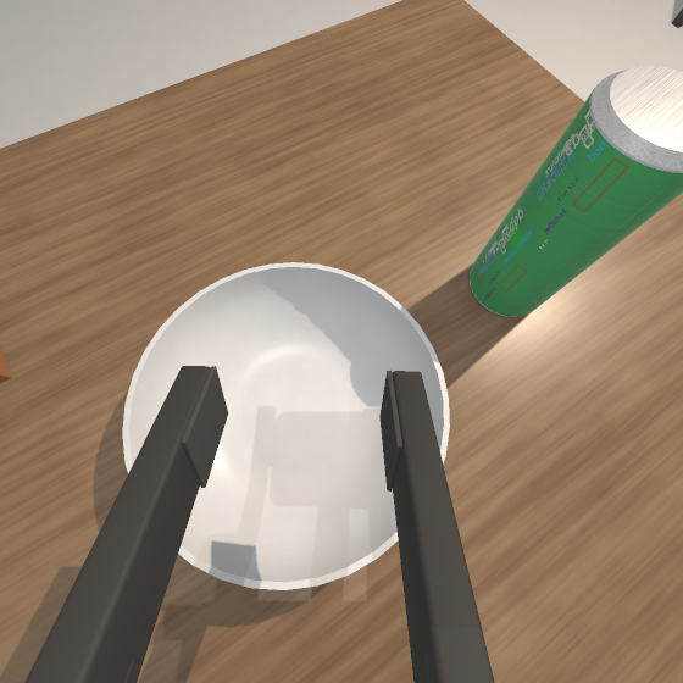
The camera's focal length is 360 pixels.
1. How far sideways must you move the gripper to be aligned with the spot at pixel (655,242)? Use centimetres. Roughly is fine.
25cm to the right.
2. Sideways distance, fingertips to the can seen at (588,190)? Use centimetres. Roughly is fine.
11cm to the right.
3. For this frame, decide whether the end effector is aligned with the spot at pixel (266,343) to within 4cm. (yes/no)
No.
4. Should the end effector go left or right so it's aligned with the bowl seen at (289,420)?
Left.
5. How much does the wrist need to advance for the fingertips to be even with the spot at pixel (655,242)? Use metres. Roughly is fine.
About 0.19m.
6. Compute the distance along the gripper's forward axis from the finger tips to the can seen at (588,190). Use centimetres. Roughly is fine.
About 8cm.
